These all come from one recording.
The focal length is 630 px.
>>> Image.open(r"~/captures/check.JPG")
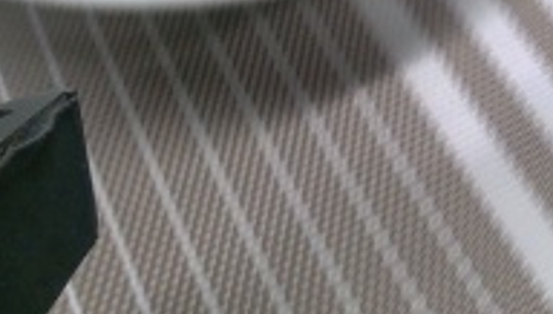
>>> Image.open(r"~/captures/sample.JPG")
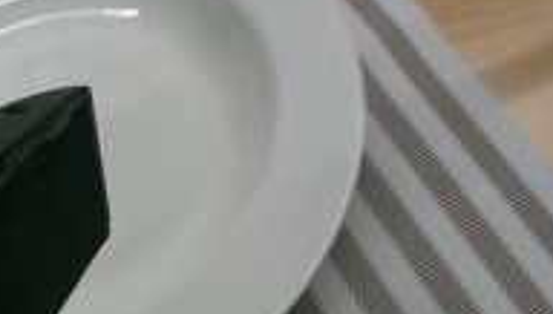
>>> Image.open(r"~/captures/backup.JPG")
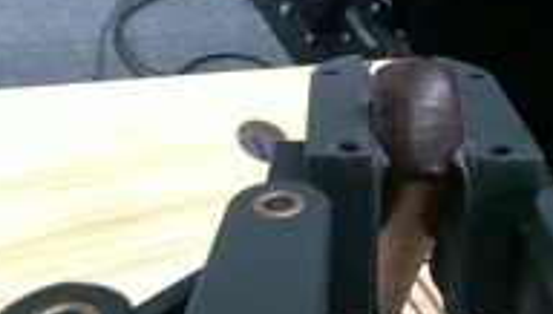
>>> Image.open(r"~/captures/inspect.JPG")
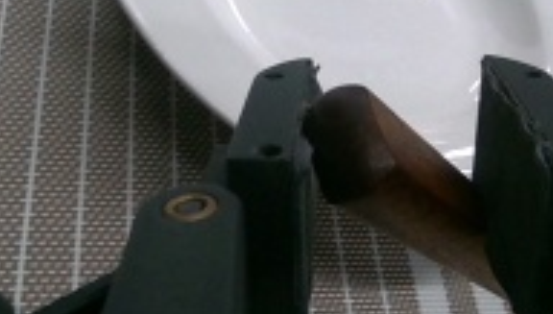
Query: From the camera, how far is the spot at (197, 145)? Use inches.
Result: 7.9 inches
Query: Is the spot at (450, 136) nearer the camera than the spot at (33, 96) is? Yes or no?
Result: No
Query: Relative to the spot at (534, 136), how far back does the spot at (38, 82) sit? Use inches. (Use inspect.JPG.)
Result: 4.4 inches
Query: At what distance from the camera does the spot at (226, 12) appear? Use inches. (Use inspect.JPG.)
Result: 8.7 inches
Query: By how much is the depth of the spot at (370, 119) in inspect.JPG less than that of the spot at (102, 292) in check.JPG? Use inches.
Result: 1.9 inches
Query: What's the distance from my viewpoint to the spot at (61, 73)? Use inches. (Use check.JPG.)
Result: 6.4 inches
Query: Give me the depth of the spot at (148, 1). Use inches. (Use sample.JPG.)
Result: 10.0 inches
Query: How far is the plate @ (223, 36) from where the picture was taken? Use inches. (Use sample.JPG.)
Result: 9.5 inches
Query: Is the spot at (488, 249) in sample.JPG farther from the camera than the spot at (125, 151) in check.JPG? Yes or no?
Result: Yes
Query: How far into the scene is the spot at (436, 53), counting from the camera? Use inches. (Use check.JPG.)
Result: 6.1 inches
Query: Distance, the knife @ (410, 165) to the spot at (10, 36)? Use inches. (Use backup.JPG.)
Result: 60.7 inches
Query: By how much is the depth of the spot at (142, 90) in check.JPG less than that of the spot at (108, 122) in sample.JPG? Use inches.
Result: 3.1 inches
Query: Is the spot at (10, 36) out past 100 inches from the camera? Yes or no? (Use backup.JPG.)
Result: No
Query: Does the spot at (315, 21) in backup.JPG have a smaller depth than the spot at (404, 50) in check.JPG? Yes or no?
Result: No
